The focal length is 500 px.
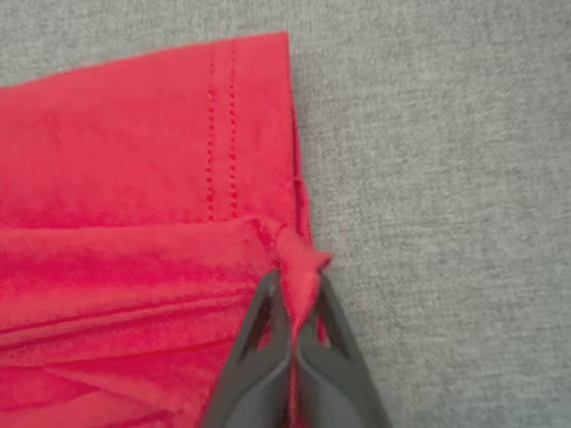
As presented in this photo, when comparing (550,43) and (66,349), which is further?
(550,43)

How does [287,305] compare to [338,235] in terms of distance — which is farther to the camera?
[338,235]

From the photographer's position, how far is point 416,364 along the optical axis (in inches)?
3.94

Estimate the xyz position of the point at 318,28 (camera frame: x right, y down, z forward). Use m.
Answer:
(0.009, -0.049, 0.136)

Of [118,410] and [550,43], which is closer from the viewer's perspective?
[118,410]

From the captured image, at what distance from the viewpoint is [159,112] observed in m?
0.116

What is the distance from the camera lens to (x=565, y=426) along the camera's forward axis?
0.093m

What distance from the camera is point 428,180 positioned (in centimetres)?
11.5

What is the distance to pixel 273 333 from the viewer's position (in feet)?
0.274

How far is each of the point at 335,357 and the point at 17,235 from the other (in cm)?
7.6

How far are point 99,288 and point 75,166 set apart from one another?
0.030m

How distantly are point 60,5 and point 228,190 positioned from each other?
91mm

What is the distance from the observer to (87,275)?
0.344ft

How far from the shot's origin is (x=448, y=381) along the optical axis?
0.098 meters

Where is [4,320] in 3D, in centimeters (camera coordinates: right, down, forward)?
(-5.9, 2.2, 10.3)

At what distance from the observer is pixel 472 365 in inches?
3.89

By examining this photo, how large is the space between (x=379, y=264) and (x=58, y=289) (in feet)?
0.227

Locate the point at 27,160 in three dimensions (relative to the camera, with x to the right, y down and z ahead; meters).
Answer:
(-0.060, -0.012, 0.115)

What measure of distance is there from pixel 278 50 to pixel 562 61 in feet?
0.224

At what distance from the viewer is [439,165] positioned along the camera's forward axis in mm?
116

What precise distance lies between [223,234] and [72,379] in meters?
0.043
